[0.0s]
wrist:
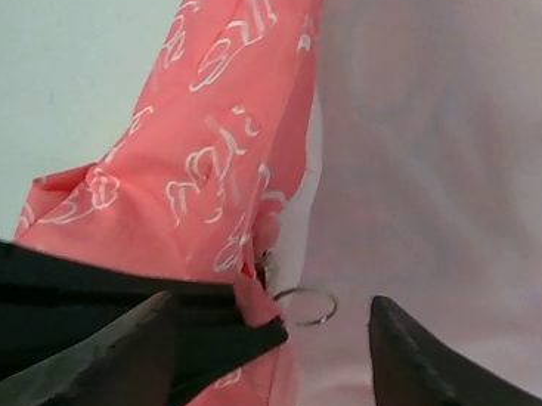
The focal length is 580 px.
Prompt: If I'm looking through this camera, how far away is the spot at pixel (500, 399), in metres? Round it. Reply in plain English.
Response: The spot at pixel (500, 399) sits about 0.08 m away.

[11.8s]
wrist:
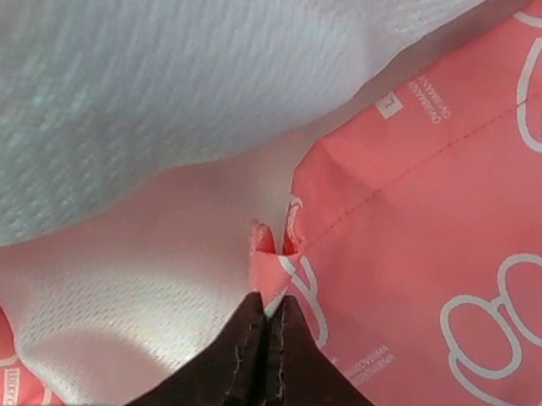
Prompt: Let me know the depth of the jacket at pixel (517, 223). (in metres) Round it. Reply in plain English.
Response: The depth is 0.15 m.

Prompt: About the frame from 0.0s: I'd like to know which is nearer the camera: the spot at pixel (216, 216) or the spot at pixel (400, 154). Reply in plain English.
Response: The nearer one is the spot at pixel (216, 216).

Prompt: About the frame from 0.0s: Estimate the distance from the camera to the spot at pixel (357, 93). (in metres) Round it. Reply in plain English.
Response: Roughly 0.29 m.

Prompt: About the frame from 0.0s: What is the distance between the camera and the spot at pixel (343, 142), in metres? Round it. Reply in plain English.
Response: It's about 0.30 m away.

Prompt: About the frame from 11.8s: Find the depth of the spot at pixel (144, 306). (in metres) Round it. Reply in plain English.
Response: 0.16 m or so.

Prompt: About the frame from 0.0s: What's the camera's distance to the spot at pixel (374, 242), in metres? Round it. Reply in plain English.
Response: 0.30 m.

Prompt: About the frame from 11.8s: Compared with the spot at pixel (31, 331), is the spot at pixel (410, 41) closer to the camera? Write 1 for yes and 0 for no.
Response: 1

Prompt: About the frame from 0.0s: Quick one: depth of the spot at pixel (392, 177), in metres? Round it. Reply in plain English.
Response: The camera is 0.29 m from the spot at pixel (392, 177).

